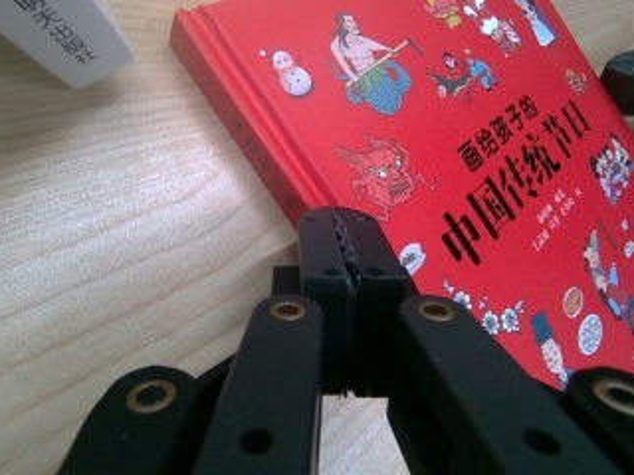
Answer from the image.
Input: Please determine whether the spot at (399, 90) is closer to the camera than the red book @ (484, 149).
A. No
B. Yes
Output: B.
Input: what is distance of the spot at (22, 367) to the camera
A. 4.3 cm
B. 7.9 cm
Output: B.
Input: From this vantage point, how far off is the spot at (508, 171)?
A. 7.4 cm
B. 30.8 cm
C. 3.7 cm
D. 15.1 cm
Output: D.
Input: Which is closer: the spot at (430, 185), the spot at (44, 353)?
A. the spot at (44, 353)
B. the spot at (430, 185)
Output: A.
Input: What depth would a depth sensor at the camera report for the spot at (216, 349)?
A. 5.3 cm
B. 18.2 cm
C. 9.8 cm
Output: C.
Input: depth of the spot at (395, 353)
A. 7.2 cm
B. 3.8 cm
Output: A.
